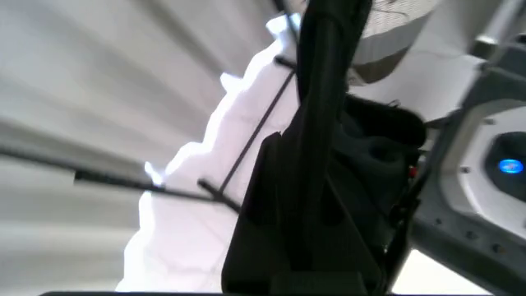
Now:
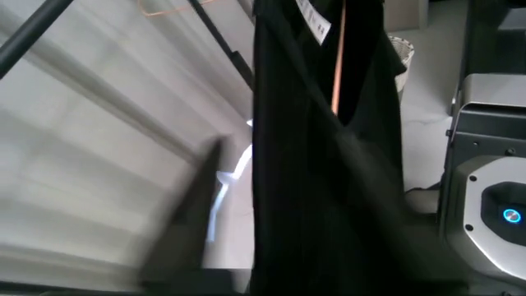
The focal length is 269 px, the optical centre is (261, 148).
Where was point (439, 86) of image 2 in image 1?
[471, 17]
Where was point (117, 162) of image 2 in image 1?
[100, 37]
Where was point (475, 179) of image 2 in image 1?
[492, 123]
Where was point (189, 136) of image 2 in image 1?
[184, 21]
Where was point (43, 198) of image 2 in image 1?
[14, 62]
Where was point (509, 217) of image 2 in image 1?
[505, 167]
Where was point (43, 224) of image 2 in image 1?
[18, 91]
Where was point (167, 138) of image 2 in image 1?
[158, 19]
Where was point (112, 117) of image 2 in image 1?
out of view
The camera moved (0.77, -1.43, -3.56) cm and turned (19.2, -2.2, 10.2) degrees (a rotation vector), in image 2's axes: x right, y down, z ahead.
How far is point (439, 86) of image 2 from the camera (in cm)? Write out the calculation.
In image 1: (471, 17)
Lens distortion: small
Without the rotation = (471, 17) rotated by (-19.2, 2.2, -10.2) degrees = (445, 82)
Disparity in x = 445 - 439 = 6 px, too small to triangulate
Depth ≈ 124.1 cm
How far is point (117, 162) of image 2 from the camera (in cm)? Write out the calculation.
In image 1: (100, 37)
Lens distortion: small
Without the rotation = (100, 37) rotated by (-19.2, 2.2, -10.2) degrees = (115, 160)
Disparity in x = 115 - 117 = -2 px, too small to triangulate
Depth ≈ 97.7 cm
